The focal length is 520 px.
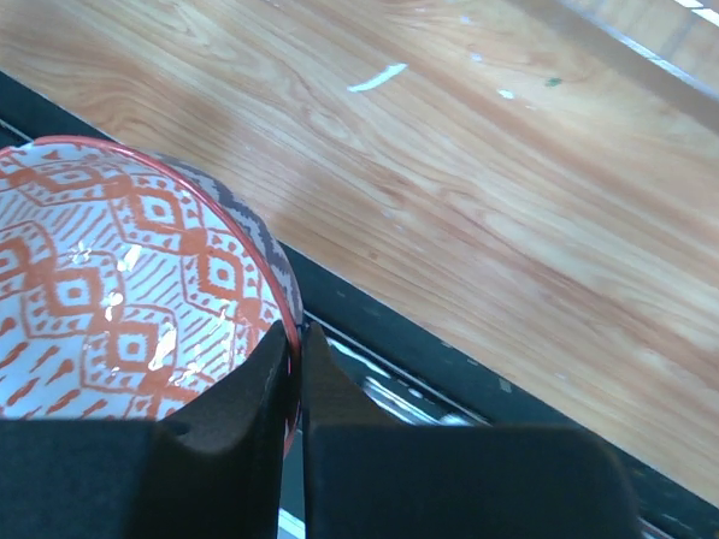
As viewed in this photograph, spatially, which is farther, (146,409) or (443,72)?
(443,72)

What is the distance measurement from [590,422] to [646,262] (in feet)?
0.32

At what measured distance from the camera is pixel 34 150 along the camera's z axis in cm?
13.0

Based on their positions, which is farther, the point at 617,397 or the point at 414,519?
the point at 617,397

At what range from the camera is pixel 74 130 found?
333mm

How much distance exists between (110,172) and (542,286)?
0.785ft

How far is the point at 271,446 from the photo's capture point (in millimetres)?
74

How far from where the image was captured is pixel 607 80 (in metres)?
0.28

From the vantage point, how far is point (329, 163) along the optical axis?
0.30 m

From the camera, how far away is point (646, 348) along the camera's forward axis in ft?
1.00

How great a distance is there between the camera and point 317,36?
0.29m

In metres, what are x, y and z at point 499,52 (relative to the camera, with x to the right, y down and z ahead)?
(0.076, -0.119, 0.288)

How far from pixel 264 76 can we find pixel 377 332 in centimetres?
16.8

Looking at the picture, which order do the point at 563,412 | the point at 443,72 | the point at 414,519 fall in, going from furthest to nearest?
the point at 563,412 → the point at 443,72 → the point at 414,519

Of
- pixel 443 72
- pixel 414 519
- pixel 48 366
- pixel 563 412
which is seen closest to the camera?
pixel 414 519

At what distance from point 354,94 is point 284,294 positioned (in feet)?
0.66

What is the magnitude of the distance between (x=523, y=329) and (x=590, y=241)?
61mm

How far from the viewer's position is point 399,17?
28.9 cm

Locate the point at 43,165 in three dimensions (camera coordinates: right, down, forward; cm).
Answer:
(-8.9, -2.9, 13.8)

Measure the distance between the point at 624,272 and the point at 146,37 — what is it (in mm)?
311

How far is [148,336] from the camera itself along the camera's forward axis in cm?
17.6

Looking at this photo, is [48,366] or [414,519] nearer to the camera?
[414,519]

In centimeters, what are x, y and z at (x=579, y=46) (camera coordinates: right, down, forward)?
(11.7, -11.9, 28.4)
